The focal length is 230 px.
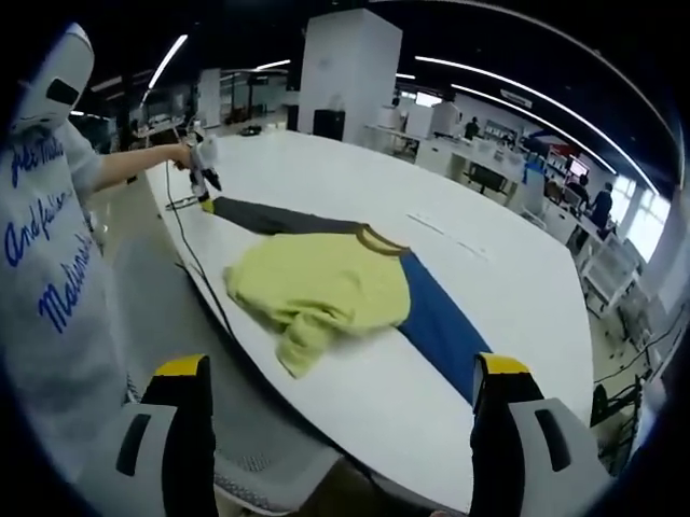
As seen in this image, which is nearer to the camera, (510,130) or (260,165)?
(260,165)

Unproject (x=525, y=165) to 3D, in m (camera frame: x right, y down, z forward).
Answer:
(1.869, -0.954, 1.616)

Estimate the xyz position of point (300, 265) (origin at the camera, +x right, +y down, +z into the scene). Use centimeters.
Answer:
(-8.1, 1.3, 43.8)

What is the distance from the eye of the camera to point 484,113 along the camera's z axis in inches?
183.61

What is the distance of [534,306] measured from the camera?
0.41 m

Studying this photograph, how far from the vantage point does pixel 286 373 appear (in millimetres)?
277

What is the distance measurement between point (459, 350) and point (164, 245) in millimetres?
677

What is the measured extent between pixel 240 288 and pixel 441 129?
14.805 feet

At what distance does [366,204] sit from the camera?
682mm

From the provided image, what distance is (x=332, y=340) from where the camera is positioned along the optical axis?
0.33 m

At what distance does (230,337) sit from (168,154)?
432 mm

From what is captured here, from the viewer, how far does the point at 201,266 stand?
0.41 metres

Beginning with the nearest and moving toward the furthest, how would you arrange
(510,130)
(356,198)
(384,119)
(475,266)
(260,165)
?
(475,266) → (356,198) → (260,165) → (384,119) → (510,130)

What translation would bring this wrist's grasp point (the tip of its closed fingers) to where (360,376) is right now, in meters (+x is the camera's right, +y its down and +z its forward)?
(0.014, 0.107, 0.158)

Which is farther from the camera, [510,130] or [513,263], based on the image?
[510,130]

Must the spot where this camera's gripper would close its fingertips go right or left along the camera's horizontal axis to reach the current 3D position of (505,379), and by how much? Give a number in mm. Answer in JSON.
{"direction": "right", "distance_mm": 58}

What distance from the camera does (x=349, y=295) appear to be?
388 mm

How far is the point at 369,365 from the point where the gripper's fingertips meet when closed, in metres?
0.20

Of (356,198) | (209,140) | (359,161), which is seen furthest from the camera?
(359,161)

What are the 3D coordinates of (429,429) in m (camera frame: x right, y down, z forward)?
(0.117, 0.227, 0.224)

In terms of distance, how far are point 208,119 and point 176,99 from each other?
1.22m

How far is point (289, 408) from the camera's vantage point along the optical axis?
24.2cm

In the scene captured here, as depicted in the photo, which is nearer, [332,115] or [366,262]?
[366,262]

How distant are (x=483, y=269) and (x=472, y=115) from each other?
6.96m

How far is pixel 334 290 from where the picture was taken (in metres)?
0.40

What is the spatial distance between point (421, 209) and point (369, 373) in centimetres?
56.9

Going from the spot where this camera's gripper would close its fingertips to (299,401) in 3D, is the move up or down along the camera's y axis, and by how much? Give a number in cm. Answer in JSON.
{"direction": "down", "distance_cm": 12.7}
